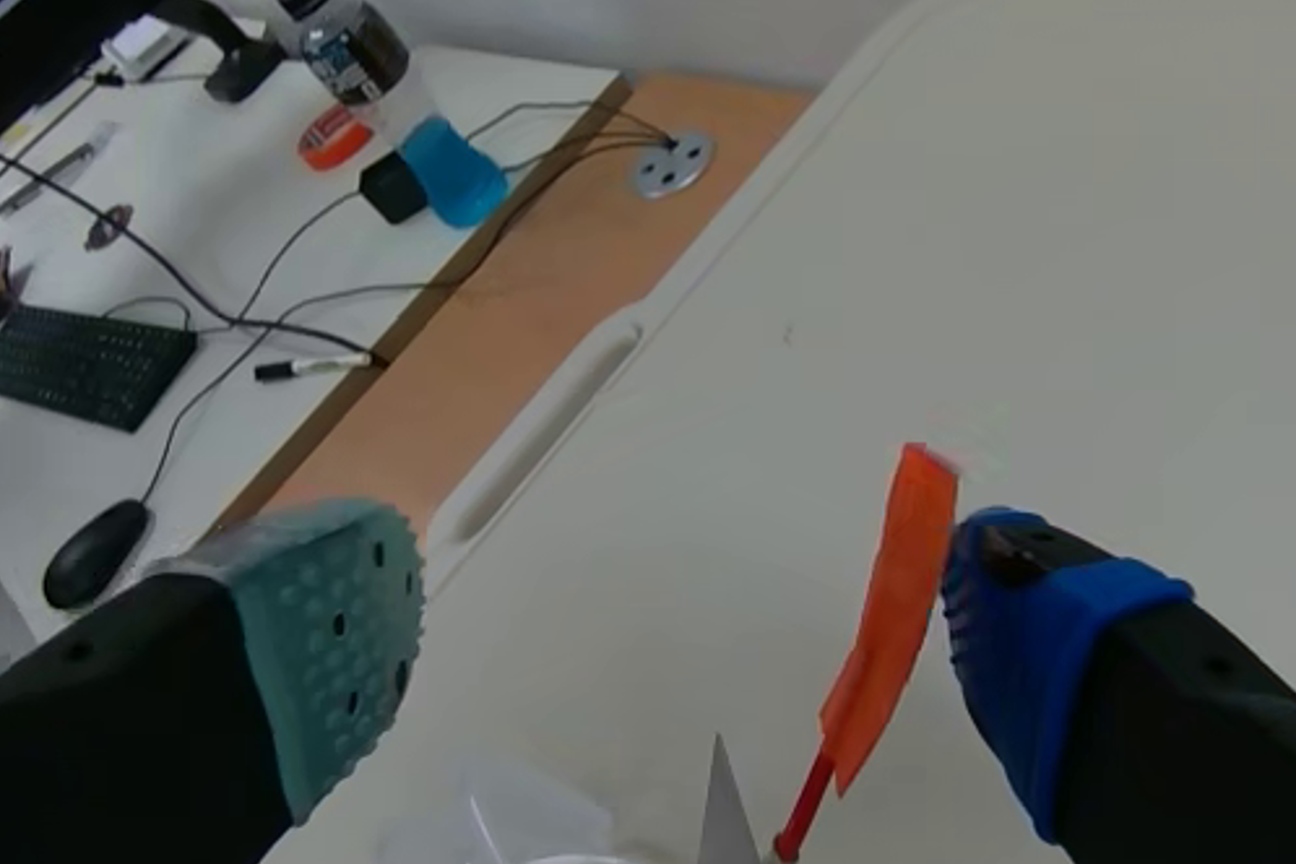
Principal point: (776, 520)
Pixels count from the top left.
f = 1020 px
Using a camera-centered coordinate system with x right, y down, z forward, where is the blue solution, in metres?
(-0.269, -0.286, 0.871)
